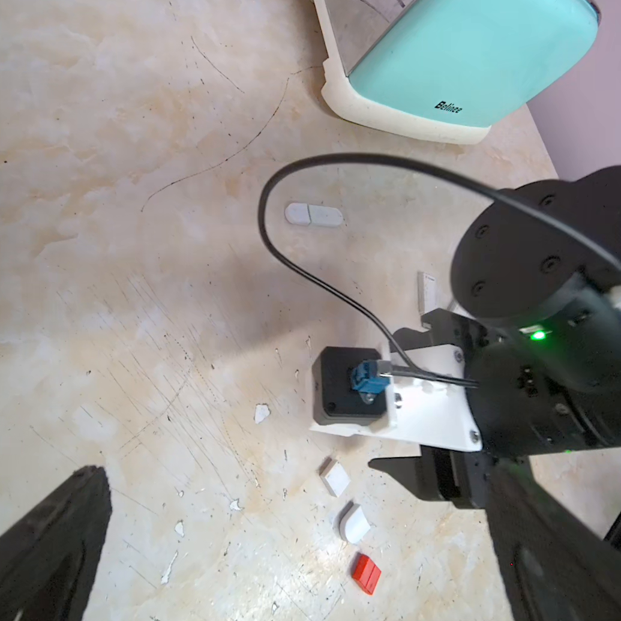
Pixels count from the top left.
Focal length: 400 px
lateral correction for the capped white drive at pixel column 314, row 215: Right
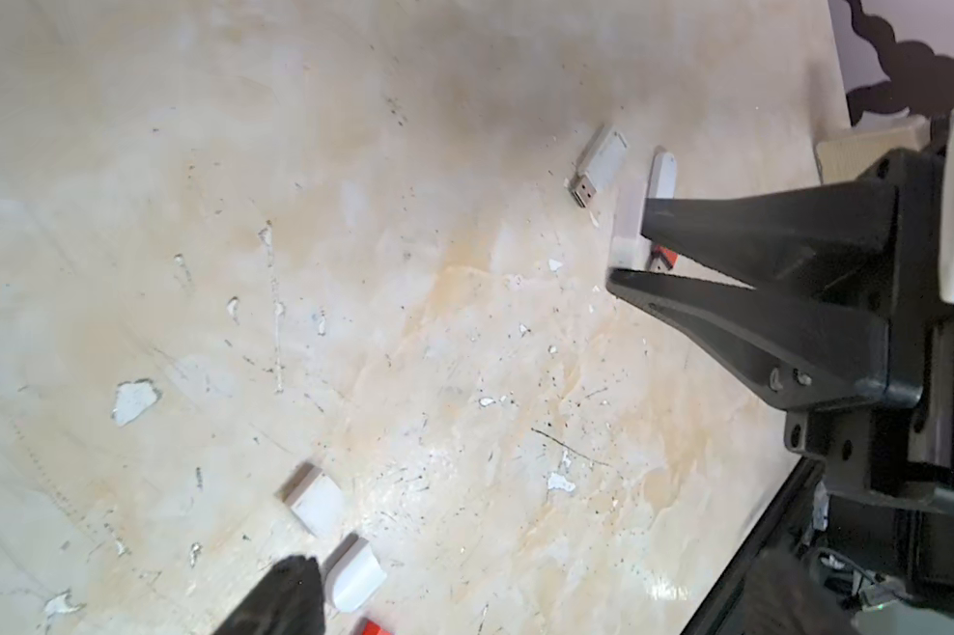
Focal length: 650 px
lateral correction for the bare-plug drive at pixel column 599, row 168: Right
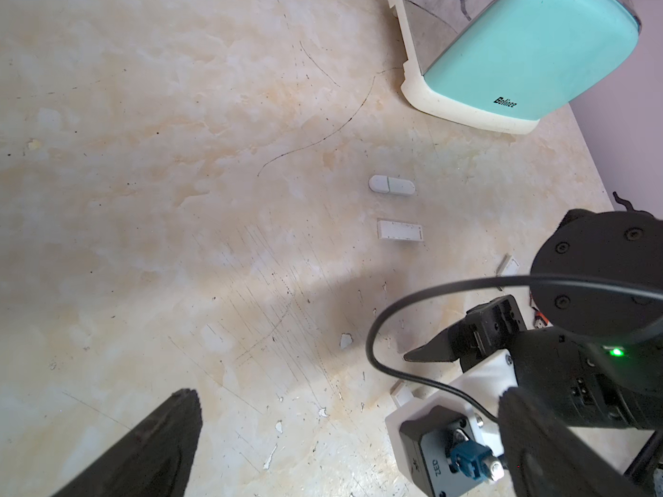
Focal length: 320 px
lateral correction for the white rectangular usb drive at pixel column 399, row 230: Right
